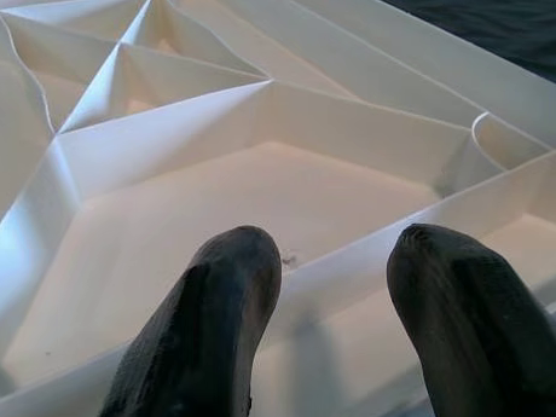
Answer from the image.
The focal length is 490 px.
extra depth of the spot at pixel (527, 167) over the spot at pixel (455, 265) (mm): 94
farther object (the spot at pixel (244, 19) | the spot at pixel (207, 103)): spot at pixel (244, 19)
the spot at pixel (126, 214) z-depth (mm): 188
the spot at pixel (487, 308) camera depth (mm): 65
